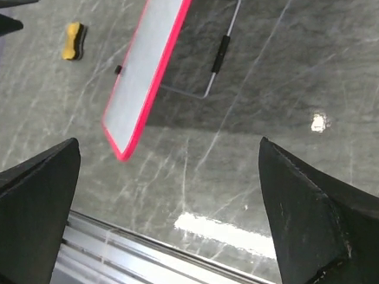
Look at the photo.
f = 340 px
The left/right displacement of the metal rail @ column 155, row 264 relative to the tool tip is 2.8 centimetres left.
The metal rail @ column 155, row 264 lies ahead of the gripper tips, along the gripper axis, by 4.9 centimetres.
